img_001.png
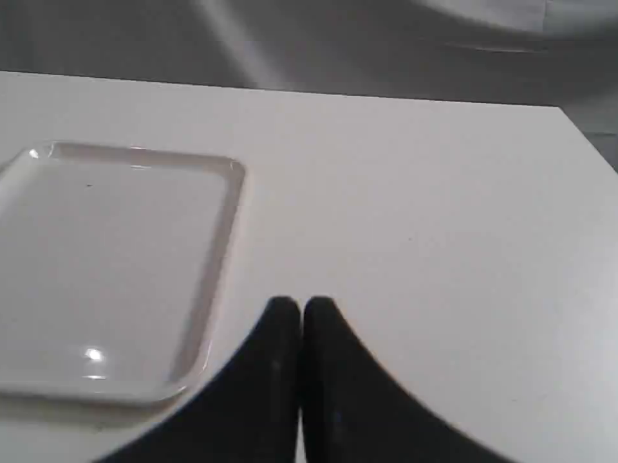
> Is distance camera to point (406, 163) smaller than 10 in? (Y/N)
N.
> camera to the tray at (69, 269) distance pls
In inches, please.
15.0 in.
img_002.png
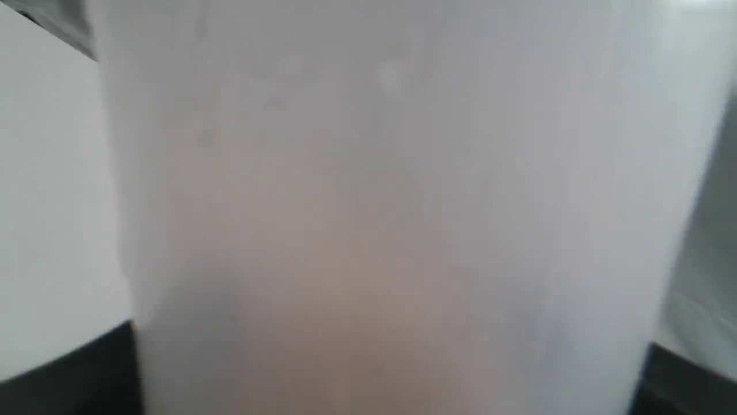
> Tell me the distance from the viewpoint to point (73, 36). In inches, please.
26.2 in.
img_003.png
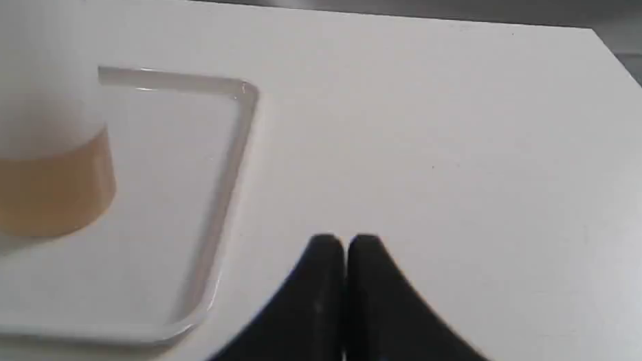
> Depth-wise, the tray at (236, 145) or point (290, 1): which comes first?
The tray at (236, 145).
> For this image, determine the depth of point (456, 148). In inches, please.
18.9 in.
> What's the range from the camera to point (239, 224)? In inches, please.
15.0 in.
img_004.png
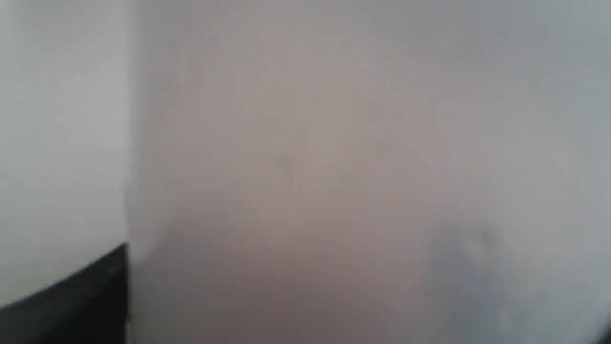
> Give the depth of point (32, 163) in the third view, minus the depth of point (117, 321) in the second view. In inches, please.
-3.3 in.
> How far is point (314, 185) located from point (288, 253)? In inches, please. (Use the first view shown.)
4.1 in.
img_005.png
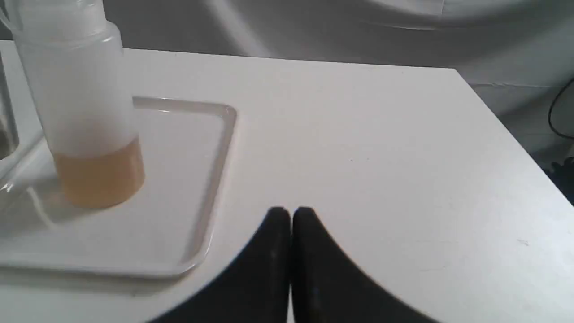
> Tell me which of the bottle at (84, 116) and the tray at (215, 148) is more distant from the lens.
The tray.
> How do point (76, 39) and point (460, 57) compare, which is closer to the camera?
Point (76, 39).
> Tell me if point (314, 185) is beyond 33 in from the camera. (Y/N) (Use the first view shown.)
N.
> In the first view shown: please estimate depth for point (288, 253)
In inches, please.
16.7 in.
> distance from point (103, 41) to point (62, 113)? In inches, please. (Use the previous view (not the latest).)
4.2 in.
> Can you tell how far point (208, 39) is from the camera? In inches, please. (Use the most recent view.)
31.9 in.
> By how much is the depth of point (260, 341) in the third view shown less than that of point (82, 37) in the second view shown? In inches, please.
23.3 in.
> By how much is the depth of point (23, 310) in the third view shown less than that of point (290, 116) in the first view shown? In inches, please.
12.1 in.
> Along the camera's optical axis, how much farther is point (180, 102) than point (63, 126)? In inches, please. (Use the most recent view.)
7.9 in.
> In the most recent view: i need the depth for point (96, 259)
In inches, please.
12.1 in.
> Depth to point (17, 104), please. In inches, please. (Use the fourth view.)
8.9 in.
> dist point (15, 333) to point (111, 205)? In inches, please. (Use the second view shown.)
5.7 in.
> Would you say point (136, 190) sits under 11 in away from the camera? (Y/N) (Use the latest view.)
N.
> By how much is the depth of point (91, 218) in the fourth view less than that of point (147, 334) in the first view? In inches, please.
6.5 in.
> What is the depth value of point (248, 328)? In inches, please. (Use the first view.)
14.1 in.
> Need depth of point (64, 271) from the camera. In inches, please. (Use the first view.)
14.9 in.
